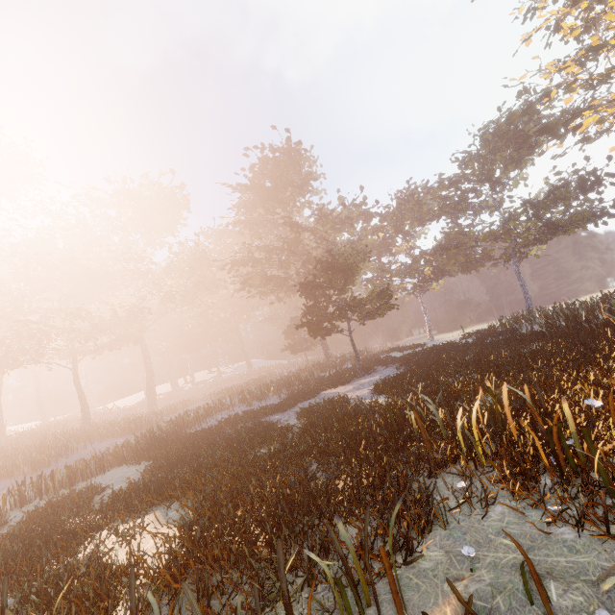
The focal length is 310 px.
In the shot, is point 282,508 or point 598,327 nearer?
point 282,508

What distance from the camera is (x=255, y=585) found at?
306cm

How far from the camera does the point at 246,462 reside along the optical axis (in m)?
9.08

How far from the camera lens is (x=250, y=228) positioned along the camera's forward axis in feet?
127

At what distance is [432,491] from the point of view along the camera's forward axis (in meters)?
4.82

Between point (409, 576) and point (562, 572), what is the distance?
5.05ft

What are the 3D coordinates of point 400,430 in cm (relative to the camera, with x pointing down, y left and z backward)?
(320, -241, -798)

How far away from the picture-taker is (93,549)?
640 centimetres

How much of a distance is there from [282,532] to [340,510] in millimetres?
1020

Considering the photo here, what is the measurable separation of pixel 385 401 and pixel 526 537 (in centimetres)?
763

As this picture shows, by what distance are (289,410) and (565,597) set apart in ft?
47.2

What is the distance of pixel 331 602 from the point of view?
3604mm

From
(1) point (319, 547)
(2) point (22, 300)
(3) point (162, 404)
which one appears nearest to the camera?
(1) point (319, 547)

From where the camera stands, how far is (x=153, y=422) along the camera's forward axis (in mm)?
31984

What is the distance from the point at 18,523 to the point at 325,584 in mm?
11760

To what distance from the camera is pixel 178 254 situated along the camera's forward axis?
44.3 meters

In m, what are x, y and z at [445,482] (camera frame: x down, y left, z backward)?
(3.04, -2.39, -5.33)

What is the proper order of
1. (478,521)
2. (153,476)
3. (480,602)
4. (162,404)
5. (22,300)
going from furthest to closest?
(162,404) → (22,300) → (153,476) → (478,521) → (480,602)

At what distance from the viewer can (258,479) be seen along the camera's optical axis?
25.2ft

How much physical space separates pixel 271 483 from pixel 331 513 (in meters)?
3.15

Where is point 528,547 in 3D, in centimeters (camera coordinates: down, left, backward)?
(273, -252, -351)

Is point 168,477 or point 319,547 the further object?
point 168,477
